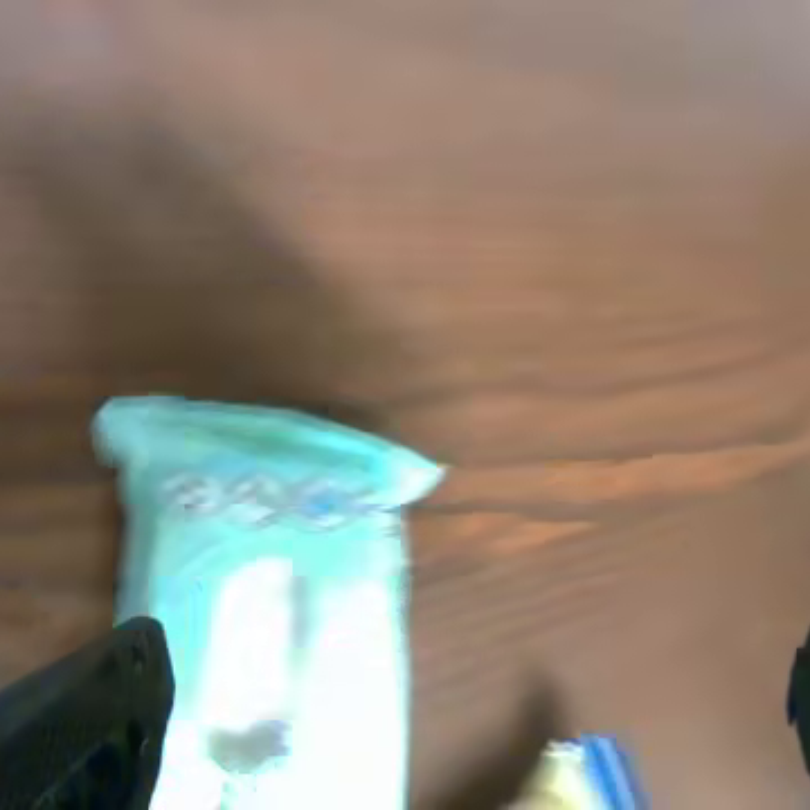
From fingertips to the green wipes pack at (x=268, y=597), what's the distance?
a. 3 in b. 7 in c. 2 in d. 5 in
a.
